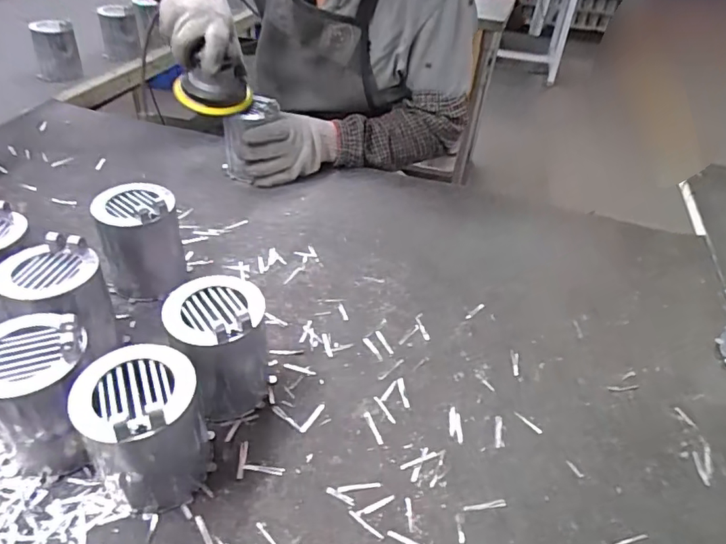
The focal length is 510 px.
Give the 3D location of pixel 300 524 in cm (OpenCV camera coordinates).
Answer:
(-5.2, 21.1, 42.3)

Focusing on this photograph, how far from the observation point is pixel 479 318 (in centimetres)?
62.6

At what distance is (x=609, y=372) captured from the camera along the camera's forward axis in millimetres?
575

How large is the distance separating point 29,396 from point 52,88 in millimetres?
1086

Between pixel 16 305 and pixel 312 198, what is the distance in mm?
456

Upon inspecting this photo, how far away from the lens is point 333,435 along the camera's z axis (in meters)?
0.492

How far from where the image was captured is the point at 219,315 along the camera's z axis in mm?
456

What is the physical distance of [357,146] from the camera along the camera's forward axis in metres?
0.875

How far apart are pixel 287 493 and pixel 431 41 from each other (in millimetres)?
755

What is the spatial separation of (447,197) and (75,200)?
0.574 meters

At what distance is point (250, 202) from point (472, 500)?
55.0 centimetres

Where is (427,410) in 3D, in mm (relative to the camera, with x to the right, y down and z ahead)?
(66, 142, 521)

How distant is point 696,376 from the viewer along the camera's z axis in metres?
0.581

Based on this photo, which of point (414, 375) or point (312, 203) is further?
point (312, 203)

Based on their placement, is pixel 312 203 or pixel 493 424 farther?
pixel 312 203

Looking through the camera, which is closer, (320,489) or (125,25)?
(320,489)

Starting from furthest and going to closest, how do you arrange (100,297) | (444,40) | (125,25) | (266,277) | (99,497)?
1. (125,25)
2. (444,40)
3. (266,277)
4. (100,297)
5. (99,497)

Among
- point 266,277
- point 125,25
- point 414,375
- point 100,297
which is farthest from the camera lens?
point 125,25

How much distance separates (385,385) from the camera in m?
0.540

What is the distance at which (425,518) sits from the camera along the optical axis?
43.3 cm

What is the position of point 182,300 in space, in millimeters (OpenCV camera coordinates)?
(-163, 26, 458)

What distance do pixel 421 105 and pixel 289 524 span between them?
717 millimetres

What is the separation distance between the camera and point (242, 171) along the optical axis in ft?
2.675
